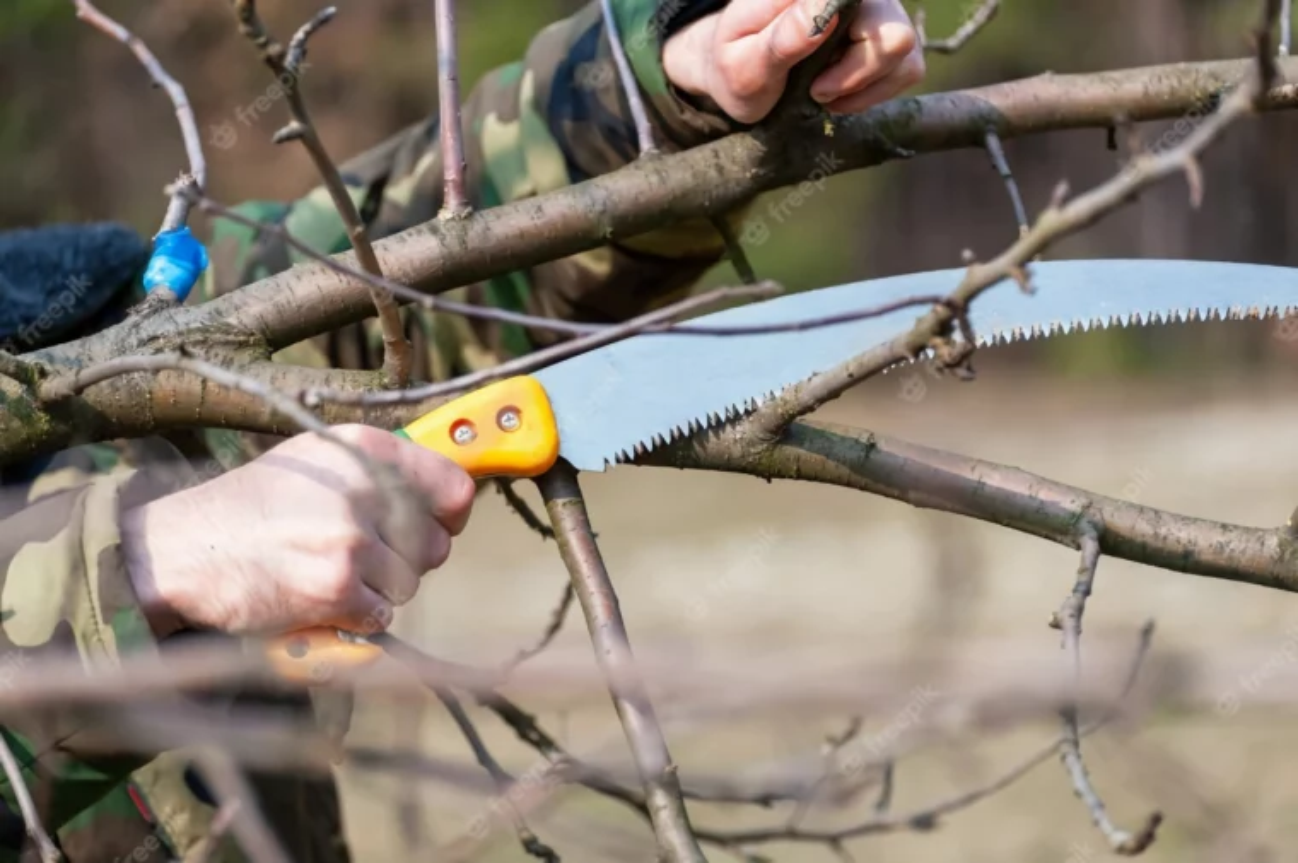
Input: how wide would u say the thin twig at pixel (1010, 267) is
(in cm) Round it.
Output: 1 cm
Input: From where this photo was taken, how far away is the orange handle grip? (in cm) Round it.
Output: 75 cm
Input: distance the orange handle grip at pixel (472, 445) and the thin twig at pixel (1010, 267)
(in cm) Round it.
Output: 23 cm
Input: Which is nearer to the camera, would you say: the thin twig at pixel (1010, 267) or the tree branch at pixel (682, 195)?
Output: the thin twig
